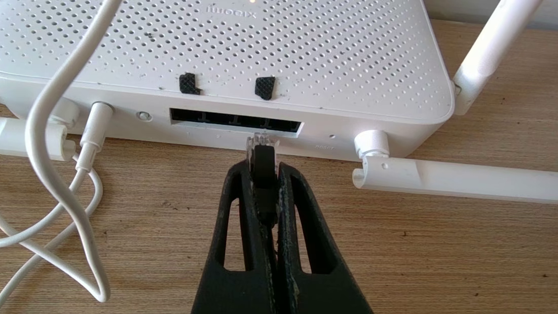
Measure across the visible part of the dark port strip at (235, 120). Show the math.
Real size ≈ 5.6 cm
Endpoints: (170, 115), (299, 126)
Size in the image = √((299 − 170)² + (126 − 115)²) = 129 px
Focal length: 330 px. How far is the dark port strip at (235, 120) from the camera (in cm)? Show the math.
Depth = focal length × real size ÷ size in the image = 330 × 5.6 ÷ 129 = 14.3 cm
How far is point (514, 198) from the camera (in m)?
0.137
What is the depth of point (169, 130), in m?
0.148
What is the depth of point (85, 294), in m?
0.125
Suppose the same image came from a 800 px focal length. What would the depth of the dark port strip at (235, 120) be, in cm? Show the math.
Depth = focal length × real size ÷ size in the image = 800 × 5.6 ÷ 129 = 34.7 cm
